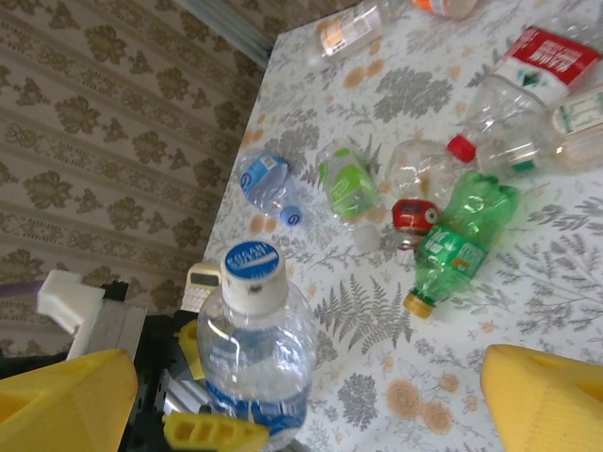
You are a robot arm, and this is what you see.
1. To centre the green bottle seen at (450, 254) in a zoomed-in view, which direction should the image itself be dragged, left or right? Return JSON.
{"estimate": "left"}
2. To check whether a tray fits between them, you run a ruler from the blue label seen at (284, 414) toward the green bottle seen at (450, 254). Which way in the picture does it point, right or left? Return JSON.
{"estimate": "right"}
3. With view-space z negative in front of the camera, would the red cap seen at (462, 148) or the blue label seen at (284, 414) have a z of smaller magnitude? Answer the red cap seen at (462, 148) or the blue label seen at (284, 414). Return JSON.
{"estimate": "the blue label"}
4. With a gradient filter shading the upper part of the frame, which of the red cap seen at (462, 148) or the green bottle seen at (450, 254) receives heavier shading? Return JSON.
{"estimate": "the red cap"}
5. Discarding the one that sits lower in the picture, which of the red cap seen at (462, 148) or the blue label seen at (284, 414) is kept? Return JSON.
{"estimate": "the red cap"}
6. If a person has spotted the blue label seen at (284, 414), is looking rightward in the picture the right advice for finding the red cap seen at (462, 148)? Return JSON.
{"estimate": "yes"}
